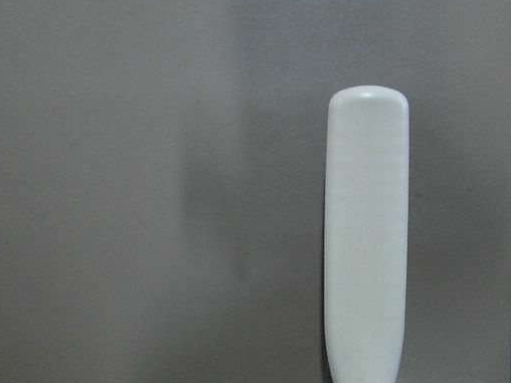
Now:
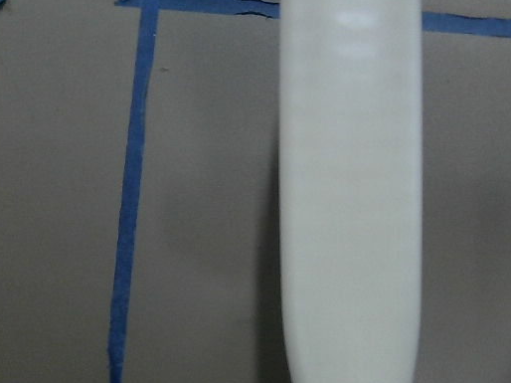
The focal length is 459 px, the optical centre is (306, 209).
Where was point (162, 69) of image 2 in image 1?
out of view
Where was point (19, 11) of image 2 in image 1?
out of view
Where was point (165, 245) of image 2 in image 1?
out of view
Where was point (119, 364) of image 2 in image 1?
out of view
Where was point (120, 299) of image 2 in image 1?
out of view
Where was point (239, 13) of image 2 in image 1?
out of view
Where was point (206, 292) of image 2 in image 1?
out of view
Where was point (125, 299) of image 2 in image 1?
out of view
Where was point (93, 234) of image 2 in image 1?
out of view
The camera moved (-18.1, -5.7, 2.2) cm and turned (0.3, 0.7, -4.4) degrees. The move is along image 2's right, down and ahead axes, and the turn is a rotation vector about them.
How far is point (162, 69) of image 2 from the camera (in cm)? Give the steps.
Match in image 1: out of view, so can't triangulate
Depth by eye ≈ 25.4 cm
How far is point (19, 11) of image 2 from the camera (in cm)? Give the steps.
Match in image 1: out of view, so can't triangulate
Depth by eye ≈ 25.5 cm
